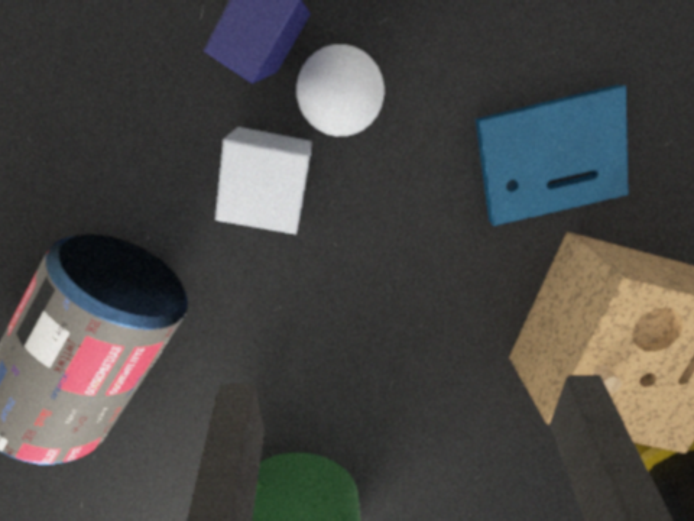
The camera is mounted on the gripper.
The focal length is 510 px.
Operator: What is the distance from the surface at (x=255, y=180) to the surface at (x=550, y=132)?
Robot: Approx. 160 millimeters
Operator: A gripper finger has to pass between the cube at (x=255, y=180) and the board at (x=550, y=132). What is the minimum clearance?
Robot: Approx. 91 millimeters
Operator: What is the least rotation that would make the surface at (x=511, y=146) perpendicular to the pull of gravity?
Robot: Approx. 0°
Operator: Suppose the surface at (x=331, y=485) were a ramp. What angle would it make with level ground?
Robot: Approx. 88°
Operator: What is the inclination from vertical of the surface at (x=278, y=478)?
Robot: Approx. 2°
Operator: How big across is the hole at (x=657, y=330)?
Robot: Approx. 26 millimeters
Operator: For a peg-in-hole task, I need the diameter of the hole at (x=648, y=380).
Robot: Approx. 9 millimeters
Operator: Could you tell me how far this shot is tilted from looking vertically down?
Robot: Approx. 23°
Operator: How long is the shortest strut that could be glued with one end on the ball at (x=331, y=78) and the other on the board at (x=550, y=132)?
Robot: Approx. 56 millimeters
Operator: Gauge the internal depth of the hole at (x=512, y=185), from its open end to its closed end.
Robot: Approx. 6 millimeters
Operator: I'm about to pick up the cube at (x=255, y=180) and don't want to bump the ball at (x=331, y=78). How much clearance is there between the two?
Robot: Approx. 11 millimeters
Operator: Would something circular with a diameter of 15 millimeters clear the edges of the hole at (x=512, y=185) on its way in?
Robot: Nope
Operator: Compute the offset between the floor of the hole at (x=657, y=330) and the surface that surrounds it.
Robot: Approx. 8 millimeters
